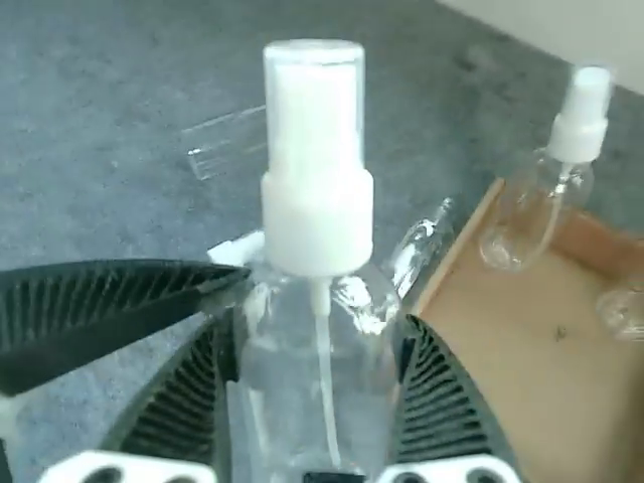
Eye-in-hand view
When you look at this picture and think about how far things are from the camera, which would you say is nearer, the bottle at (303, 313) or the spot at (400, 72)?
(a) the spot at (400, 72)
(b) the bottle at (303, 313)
b
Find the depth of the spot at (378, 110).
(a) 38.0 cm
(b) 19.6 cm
a
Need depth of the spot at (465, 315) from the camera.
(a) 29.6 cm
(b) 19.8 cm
a
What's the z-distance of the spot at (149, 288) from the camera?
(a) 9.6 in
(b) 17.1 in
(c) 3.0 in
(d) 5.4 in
d
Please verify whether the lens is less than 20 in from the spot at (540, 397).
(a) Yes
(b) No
a
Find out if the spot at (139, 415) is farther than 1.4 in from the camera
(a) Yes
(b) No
a
